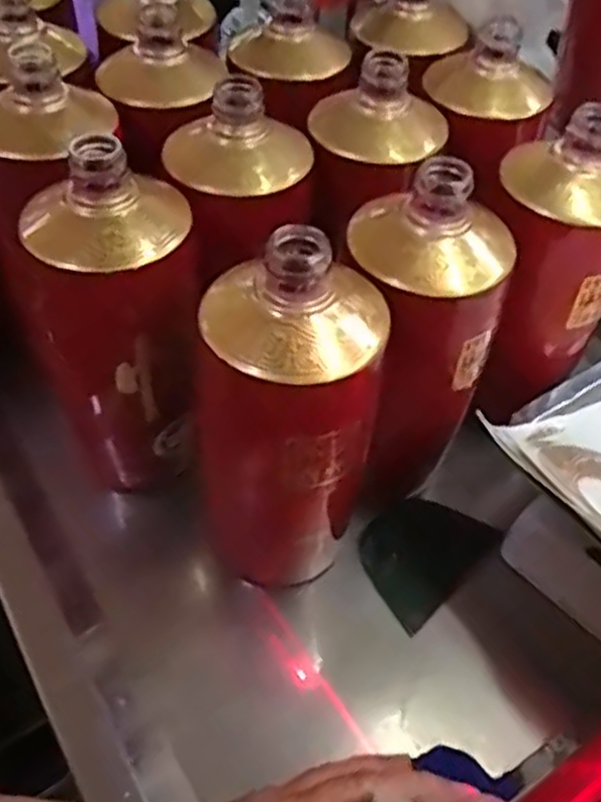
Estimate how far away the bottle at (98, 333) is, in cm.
39.2
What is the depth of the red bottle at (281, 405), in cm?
34.8
